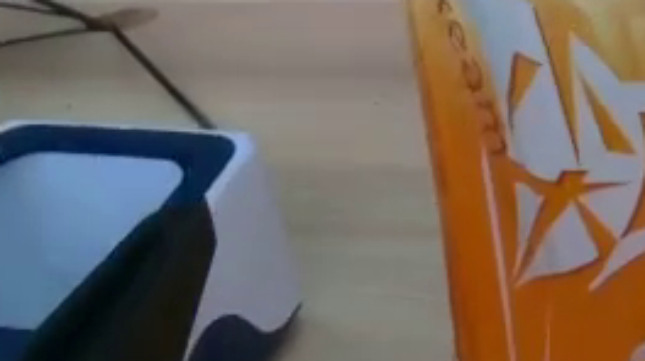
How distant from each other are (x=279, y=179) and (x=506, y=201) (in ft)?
0.86

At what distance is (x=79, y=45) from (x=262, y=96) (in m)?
0.17

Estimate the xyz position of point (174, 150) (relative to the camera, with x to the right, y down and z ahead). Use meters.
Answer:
(-0.042, -0.008, 0.247)

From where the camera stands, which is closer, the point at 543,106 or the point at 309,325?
the point at 543,106

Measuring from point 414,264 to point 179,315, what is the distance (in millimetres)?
194

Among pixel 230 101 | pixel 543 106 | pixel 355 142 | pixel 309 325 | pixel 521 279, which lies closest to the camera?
pixel 543 106

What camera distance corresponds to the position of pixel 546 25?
3.66 inches

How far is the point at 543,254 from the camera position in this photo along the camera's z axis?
114mm

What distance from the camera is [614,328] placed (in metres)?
0.12

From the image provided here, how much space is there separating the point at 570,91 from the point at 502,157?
0.051 feet

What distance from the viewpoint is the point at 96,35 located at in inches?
22.63

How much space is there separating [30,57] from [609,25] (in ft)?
1.68

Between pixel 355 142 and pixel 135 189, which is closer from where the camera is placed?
pixel 135 189

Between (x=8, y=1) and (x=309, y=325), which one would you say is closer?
(x=309, y=325)

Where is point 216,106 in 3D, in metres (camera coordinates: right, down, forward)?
(-0.055, -0.039, 0.453)

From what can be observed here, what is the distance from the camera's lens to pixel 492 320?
13.1 centimetres

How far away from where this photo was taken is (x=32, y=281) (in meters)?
0.21

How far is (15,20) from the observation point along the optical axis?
2.020 feet

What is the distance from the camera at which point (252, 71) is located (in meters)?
0.49

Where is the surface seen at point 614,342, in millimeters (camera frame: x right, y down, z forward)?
(46, 26, 118)

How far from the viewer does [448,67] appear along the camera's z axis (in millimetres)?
109

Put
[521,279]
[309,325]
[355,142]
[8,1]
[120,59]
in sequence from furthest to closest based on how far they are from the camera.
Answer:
[8,1]
[120,59]
[355,142]
[309,325]
[521,279]

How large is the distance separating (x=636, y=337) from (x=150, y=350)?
2.82 inches
